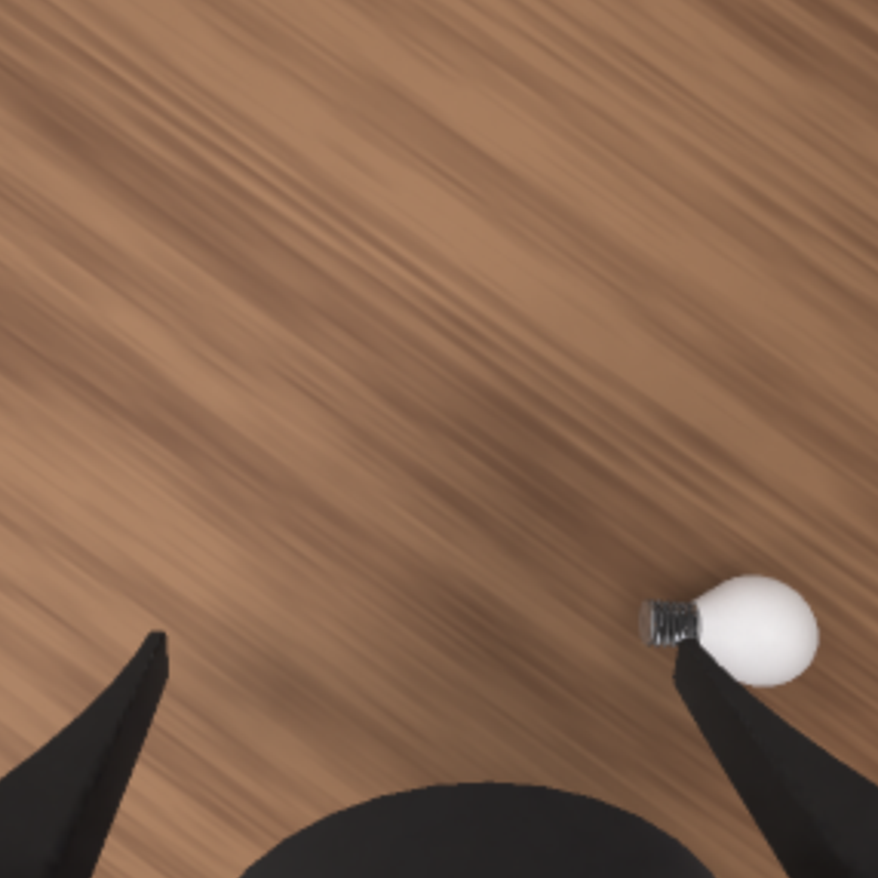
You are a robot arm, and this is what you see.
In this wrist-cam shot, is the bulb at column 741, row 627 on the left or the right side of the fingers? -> right
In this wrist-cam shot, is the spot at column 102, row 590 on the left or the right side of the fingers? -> left
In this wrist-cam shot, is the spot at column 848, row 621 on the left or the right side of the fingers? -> right
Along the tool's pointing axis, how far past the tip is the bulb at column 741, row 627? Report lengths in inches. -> approx. 1.3 in
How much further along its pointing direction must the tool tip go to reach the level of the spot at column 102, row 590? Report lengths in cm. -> approx. 6.7 cm
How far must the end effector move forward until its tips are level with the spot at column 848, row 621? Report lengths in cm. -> approx. 5.2 cm
